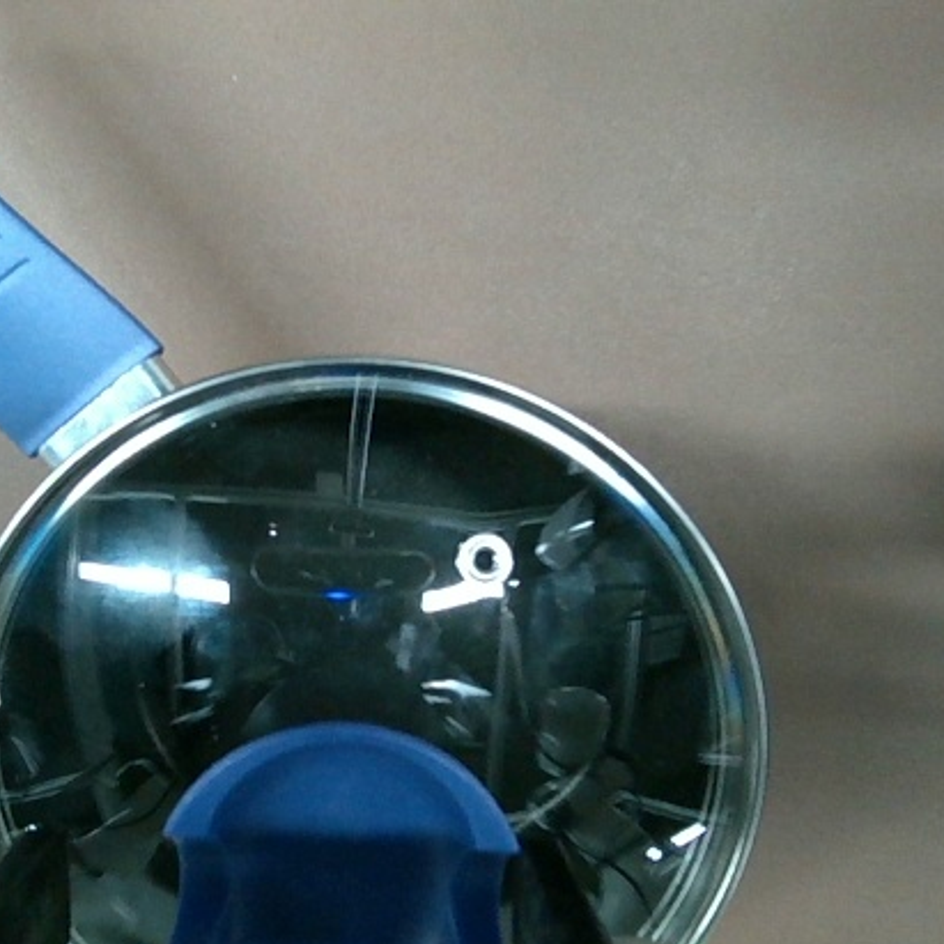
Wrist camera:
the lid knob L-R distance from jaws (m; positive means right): 0.009
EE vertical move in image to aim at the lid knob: up
